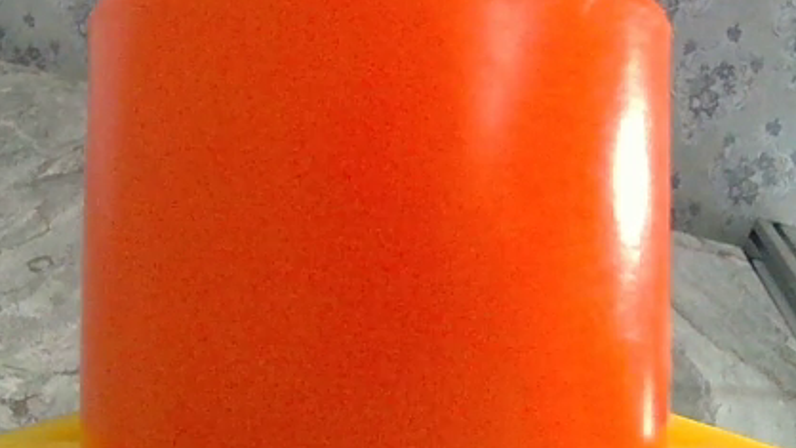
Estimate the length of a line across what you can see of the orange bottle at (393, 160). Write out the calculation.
Actual span ~ 4.5 cm
Edges: (88, 160), (667, 160)
Span in pixels = 667 - 88 = 579 px
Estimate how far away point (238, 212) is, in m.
0.05
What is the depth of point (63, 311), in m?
0.36
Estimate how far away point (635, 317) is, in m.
0.06
